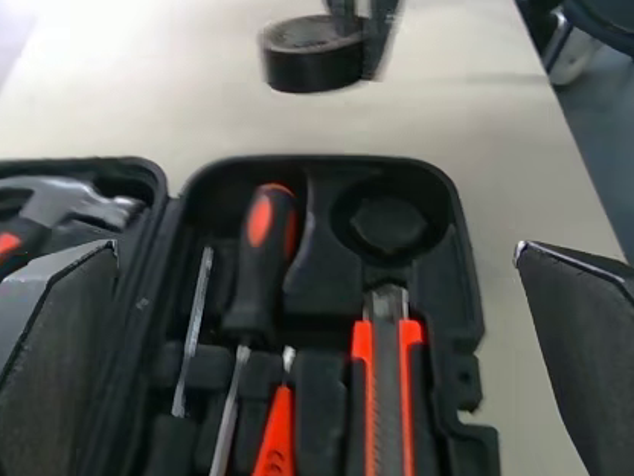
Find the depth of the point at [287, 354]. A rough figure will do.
About 10 inches.

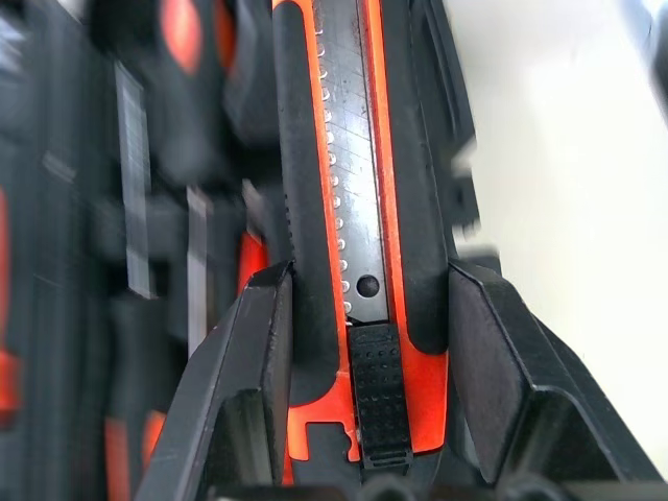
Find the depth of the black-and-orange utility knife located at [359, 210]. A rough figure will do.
About 4 inches.

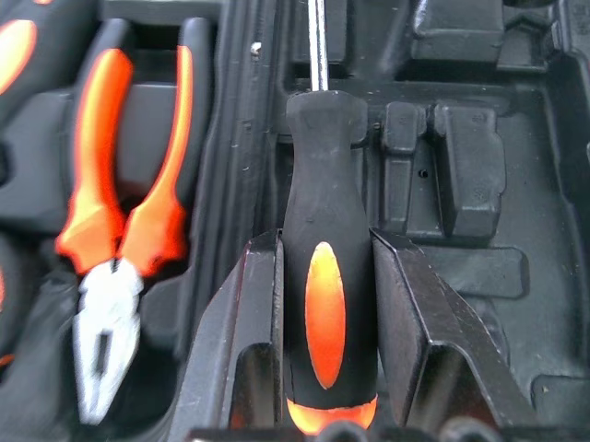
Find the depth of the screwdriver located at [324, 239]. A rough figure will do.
About 3 inches.

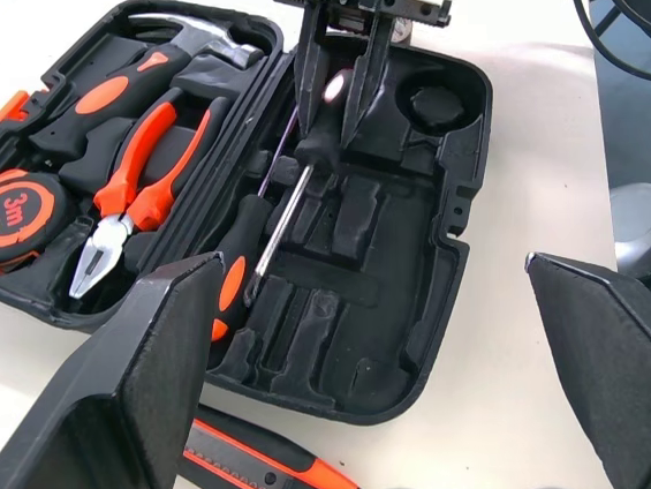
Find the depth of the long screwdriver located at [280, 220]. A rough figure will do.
About 10 inches.

